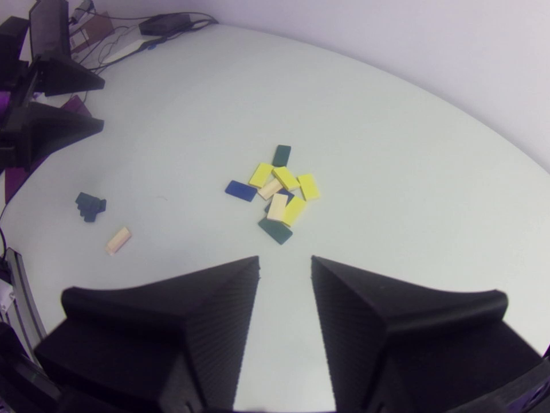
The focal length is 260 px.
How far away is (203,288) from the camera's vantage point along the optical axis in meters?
0.074

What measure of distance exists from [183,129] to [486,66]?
2.113ft

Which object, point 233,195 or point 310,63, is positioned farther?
point 310,63

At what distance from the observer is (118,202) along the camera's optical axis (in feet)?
1.241

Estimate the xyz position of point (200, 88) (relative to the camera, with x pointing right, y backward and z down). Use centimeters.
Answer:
(-16.9, -52.9, -26.0)

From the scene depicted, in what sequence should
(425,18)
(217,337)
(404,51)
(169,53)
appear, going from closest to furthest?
(217,337), (425,18), (404,51), (169,53)

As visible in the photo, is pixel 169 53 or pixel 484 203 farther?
pixel 169 53

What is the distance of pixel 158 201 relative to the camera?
37.3cm

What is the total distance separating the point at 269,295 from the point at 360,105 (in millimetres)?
383

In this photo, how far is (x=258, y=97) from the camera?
0.492 metres

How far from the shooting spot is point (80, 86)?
0.209 meters

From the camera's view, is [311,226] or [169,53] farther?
[169,53]

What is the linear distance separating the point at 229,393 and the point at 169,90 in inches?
24.25

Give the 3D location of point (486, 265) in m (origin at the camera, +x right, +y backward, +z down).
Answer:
(0.301, -0.278, 0.091)

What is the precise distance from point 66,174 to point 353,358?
0.605 m

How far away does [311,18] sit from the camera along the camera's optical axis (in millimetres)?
576

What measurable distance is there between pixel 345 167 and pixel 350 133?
0.261ft

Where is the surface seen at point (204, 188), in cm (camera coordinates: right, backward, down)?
(-10.4, -37.9, -2.6)

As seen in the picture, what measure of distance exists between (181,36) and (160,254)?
0.816 metres

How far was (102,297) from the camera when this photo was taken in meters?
0.054

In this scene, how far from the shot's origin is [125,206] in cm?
37.2

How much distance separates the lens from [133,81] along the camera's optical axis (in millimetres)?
597

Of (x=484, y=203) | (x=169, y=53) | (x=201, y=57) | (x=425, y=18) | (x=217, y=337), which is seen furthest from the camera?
(x=169, y=53)
